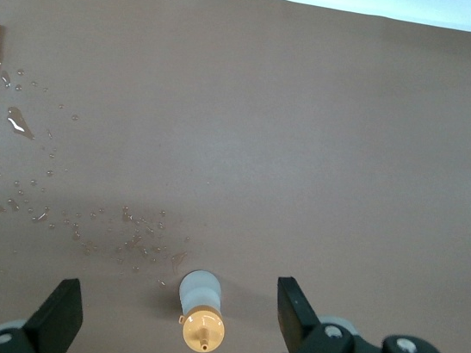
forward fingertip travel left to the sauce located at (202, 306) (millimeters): 249
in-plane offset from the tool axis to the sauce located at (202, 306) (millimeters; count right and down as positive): 13, 158
